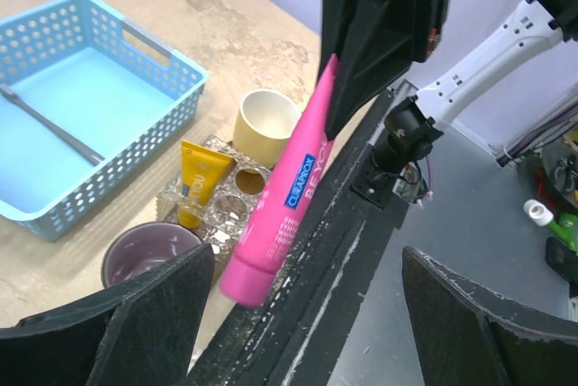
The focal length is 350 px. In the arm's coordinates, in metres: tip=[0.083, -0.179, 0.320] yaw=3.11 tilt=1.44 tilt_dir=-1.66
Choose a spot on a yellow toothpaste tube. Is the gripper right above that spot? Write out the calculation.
Yellow toothpaste tube: pixel (207, 162)
Going straight down, the gripper lands at: (267, 295)
Offset right in the picture ≈ -0.050 m
Offset up in the picture ≈ 0.145 m
Picture right, in the arm's axes = (cos(yaw), sin(yaw)) = (cos(3.11), sin(3.11)) = (-1.000, 0.032)
Picture up, in the arm's axes = (-sin(yaw), cos(yaw)) = (-0.032, -1.000)
Move = offset right · picture right + offset up · picture up = -0.050 · (-1.000, 0.032) + 0.145 · (-0.032, -1.000) = (0.045, -0.147) m
Target = tip + move = (0.083, -0.179) + (0.045, -0.147) = (0.128, -0.326) m
Length of the move = √(0.045² + (-0.147)²) = 0.154 m
Lined up (within 0.02 m)? 0.154 ≥ 0.02, so no
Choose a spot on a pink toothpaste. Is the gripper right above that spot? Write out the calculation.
Pink toothpaste: pixel (270, 229)
Going straight down, the gripper lands at: (267, 295)
Offset right in the picture ≈ -0.008 m
Offset up in the picture ≈ 0.029 m
Picture right, in the arm's axes = (cos(yaw), sin(yaw)) = (cos(3.11), sin(3.11)) = (-1.000, 0.032)
Picture up, in the arm's axes = (-sin(yaw), cos(yaw)) = (-0.032, -1.000)
Move = offset right · picture right + offset up · picture up = -0.008 · (-1.000, 0.032) + 0.029 · (-0.032, -1.000) = (0.007, -0.029) m
Target = tip + move = (0.083, -0.179) + (0.007, -0.029) = (0.090, -0.208) m
Length of the move = √(0.007² + (-0.029)²) = 0.030 m
Lined up (within 0.02 m)? 0.030 ≥ 0.02, so no
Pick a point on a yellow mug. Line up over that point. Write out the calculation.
Yellow mug: pixel (268, 116)
Going straight down, the gripper lands at: (267, 295)
Offset right in the picture ≈ 0.014 m
Offset up in the picture ≈ 0.297 m
Picture right, in the arm's axes = (cos(yaw), sin(yaw)) = (cos(3.11), sin(3.11)) = (-1.000, 0.032)
Picture up, in the arm's axes = (-sin(yaw), cos(yaw)) = (-0.032, -1.000)
Move = offset right · picture right + offset up · picture up = 0.014 · (-1.000, 0.032) + 0.297 · (-0.032, -1.000) = (-0.024, -0.297) m
Target = tip + move = (0.083, -0.179) + (-0.024, -0.297) = (0.059, -0.476) m
Length of the move = √((-0.024)² + (-0.297)²) = 0.298 m
Lined up already (within 0.02 m)? 0.298 ≥ 0.02, so no
